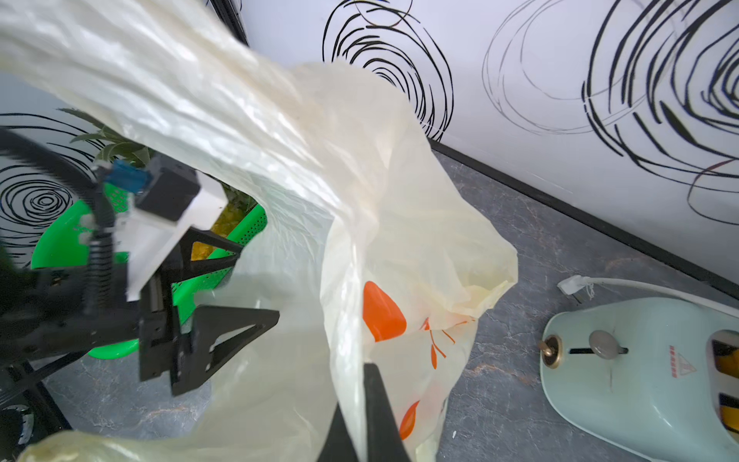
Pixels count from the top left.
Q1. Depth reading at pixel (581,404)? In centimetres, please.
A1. 28.8

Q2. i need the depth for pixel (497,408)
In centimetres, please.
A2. 35.8

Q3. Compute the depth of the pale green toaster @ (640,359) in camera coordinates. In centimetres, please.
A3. 23.2

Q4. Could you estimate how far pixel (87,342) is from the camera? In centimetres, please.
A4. 17.6

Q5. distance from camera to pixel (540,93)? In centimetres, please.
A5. 38.6

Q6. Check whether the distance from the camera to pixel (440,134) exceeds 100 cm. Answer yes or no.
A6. No

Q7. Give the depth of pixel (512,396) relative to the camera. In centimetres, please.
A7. 36.2

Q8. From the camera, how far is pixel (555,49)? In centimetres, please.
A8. 33.8

